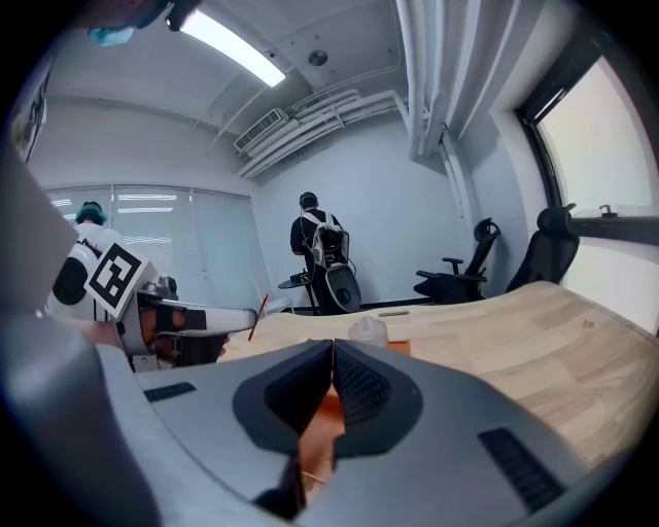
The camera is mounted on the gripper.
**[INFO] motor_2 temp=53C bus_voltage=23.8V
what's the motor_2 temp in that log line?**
The motor_2 temp is 53 C.

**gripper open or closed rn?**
Closed, or very nearly

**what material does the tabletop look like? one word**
Wood

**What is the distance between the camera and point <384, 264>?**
2.01m.

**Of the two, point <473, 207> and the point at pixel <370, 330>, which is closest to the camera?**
The point at pixel <370, 330>.

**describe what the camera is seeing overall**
A wide-angle view over a light wood tabletop in a white room with exposed pipes on the ceiling. A person wearing a backpack stands by the far wall, and another person is at the left near a device with a black and white square marker. Two black office chairs sit by the window on the right.

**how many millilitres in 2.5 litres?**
2500 mL

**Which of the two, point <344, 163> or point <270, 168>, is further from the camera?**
Point <270, 168>.

